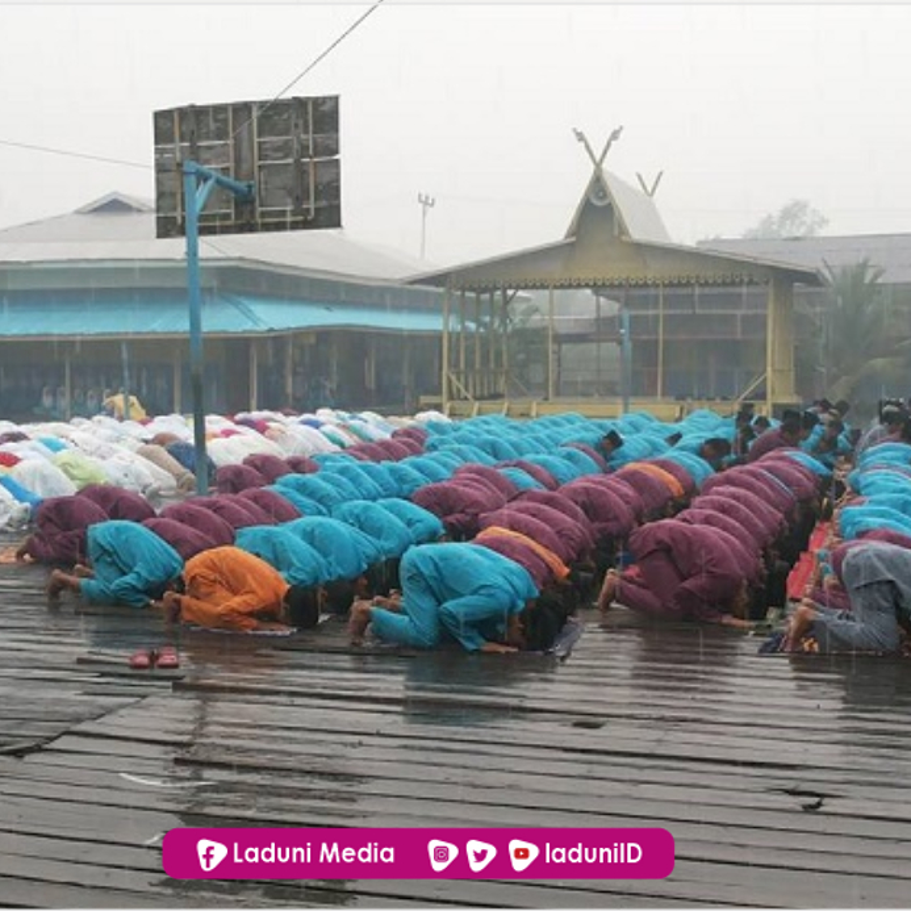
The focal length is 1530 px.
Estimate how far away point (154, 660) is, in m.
9.812
